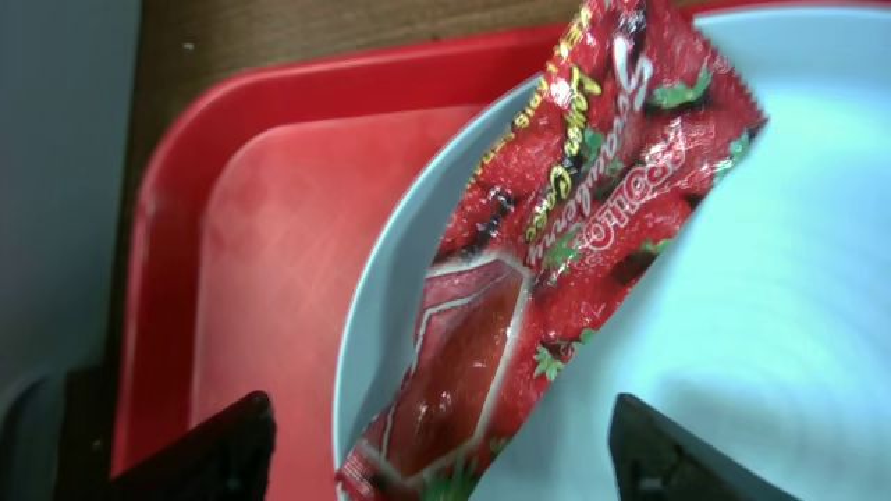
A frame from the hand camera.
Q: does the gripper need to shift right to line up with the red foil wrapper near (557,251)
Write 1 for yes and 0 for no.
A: 1
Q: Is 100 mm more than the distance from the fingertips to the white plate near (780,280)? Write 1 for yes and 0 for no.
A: 1
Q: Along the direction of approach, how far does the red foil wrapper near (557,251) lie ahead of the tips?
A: 2.0 cm
